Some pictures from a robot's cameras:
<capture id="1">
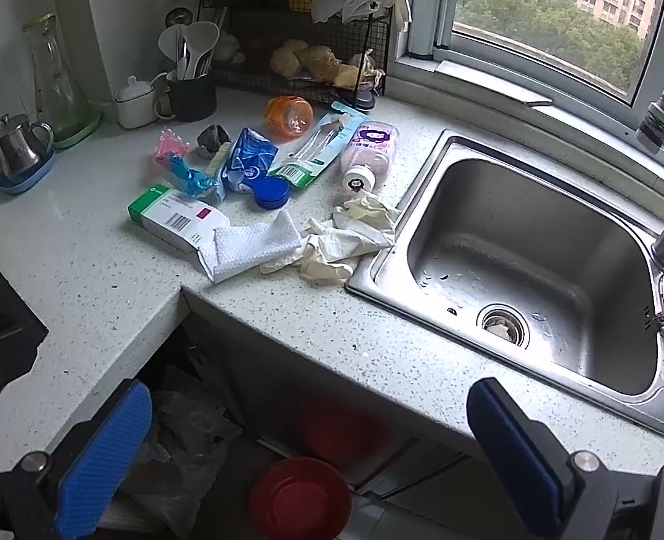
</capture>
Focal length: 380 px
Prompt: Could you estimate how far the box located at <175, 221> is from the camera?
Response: Around 39cm

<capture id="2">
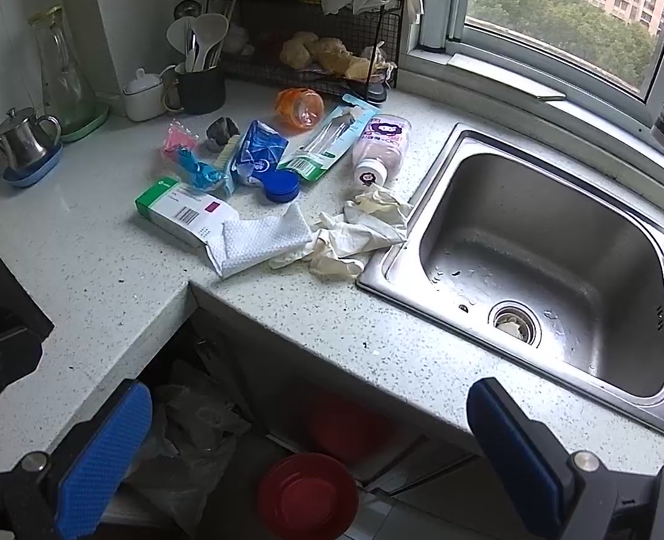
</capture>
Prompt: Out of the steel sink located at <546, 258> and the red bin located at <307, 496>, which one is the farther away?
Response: The red bin

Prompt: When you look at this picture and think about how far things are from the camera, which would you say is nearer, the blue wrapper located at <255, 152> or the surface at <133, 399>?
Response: The surface at <133, 399>

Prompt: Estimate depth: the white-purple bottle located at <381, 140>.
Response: Around 44cm

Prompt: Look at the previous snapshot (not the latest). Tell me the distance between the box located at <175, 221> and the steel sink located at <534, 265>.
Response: Around 62cm

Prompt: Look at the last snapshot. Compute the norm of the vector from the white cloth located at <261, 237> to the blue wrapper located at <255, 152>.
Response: Around 12cm

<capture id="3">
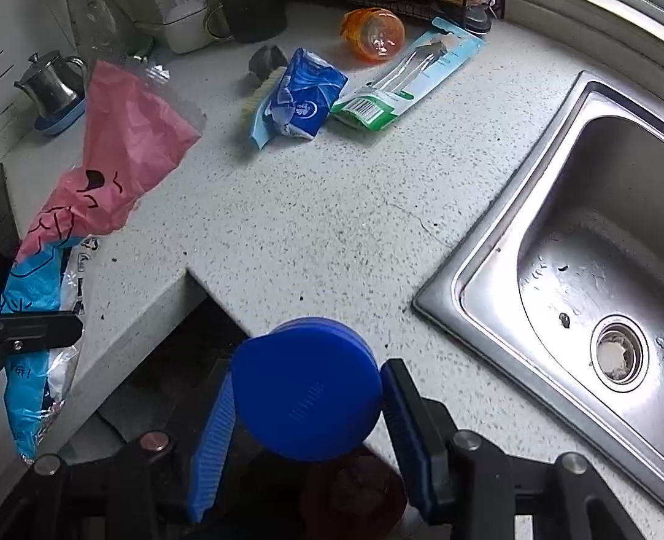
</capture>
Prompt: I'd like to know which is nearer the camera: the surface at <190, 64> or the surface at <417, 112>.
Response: The surface at <417, 112>

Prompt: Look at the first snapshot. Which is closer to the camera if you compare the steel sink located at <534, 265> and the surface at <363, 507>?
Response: The steel sink located at <534, 265>

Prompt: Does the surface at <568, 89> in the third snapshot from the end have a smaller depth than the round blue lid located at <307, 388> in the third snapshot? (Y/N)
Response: N

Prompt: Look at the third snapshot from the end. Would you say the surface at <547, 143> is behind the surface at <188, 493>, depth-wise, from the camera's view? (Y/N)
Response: N

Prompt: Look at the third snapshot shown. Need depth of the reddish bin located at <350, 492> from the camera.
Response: Around 75cm

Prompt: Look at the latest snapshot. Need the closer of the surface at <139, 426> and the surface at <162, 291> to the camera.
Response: The surface at <162, 291>

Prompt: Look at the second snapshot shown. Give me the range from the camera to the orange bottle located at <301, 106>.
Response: Around 51cm

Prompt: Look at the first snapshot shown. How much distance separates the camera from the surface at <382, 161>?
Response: Around 45cm

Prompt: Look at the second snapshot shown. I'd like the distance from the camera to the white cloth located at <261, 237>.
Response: Around 40cm

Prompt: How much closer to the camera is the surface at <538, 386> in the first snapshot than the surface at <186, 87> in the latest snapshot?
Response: 10cm

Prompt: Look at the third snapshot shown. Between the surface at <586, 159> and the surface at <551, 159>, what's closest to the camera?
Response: The surface at <551, 159>

